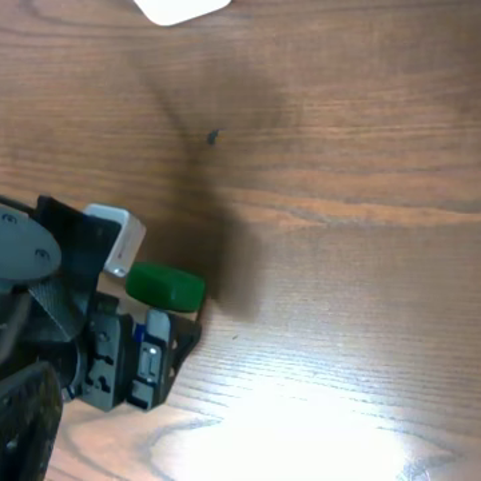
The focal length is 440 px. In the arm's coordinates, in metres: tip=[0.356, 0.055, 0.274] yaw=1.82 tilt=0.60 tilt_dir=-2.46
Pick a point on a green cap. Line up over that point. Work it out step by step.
Green cap: pixel (166, 287)
Spot straight below the gripper: (365, 315)
Error right in the picture ≈ -0.152 m
Error up in the picture ≈ 0.022 m
Picture right, in the arm's axes = (cos(yaw), sin(yaw)) = (cos(1.82), sin(1.82)) = (-0.247, 0.969)
Picture up, in the arm's axes = (-sin(yaw), cos(yaw)) = (-0.969, -0.247)
Move = error right × picture right + error up × picture up = -0.152 × (-0.247, 0.969) + 0.022 × (-0.969, -0.247) = (0.016, -0.153) m
Goal = tip + move = (0.356, 0.055) + (0.016, -0.153) = (0.372, -0.098) m
Length of the move = √(0.016² + (-0.153)²) = 0.154 m
Already lined up (within 0.02 m)? 0.154 ≥ 0.02, so no
